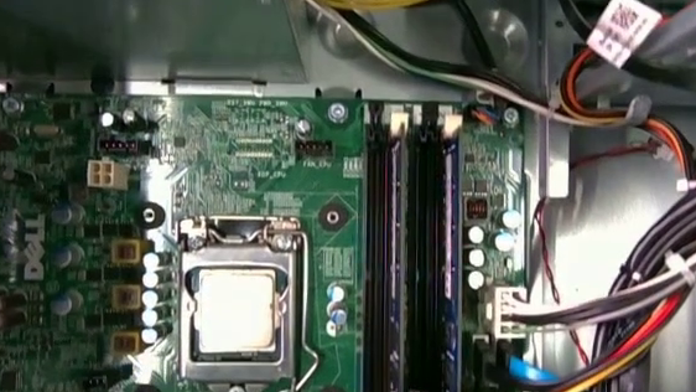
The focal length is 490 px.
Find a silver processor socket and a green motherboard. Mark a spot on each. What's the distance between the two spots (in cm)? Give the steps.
Silver processor socket: at (239, 309), depth ~ 19.6 cm
Green motherboard: at (259, 161), depth ~ 20.3 cm
Offset in the image plane ~ 6.0 cm
Depth offset = 20.3 - 19.6 = 0.7 cm
Straight-line distance = sqrt(offset in the image plane**2 + depth offset**2) = sqrt(6.0**2 + 0.7**2) = 6.0 cm
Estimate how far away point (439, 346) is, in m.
0.19
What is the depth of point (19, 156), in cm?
19.9
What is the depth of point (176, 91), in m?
0.21
